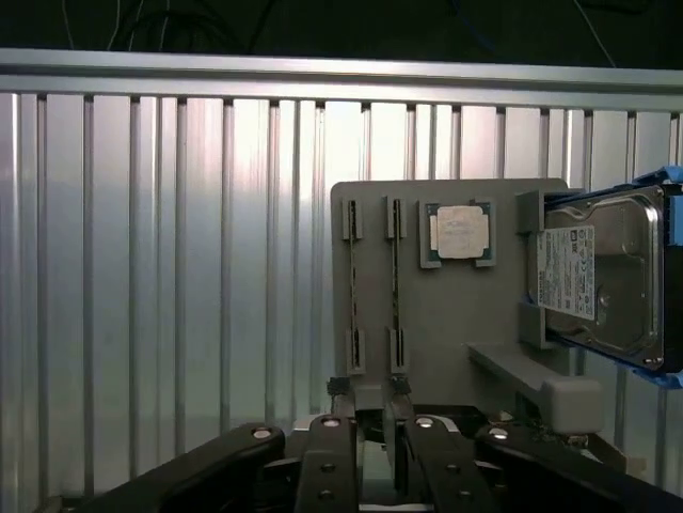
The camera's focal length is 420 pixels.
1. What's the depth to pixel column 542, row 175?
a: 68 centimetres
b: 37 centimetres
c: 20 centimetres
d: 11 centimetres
b
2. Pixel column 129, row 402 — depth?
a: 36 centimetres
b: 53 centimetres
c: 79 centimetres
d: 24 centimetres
a
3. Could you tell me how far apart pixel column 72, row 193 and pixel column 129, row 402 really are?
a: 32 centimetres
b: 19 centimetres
b
